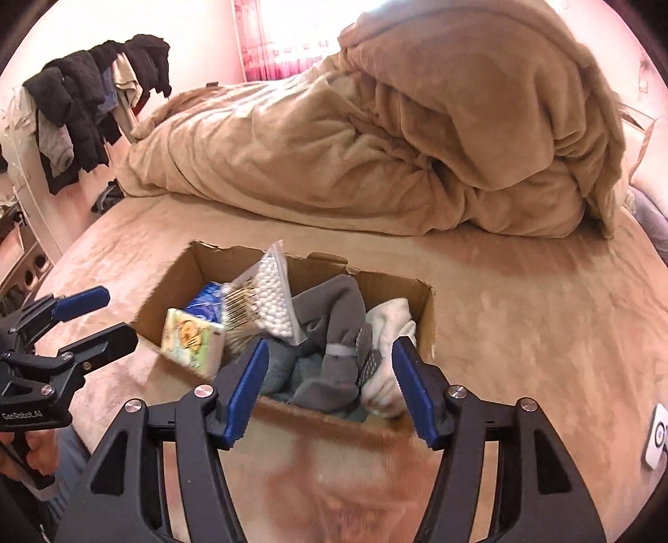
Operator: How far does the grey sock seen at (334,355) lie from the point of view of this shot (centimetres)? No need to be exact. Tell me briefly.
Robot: 18 cm.
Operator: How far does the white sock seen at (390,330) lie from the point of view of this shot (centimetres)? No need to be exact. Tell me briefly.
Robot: Estimated at 19 cm.
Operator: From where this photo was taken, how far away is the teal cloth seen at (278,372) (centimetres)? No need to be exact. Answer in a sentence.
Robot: It's roughly 19 cm from the lens.
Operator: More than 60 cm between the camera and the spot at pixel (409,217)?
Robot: No
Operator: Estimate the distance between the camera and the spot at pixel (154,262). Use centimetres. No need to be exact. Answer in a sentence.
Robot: It's about 36 cm away.
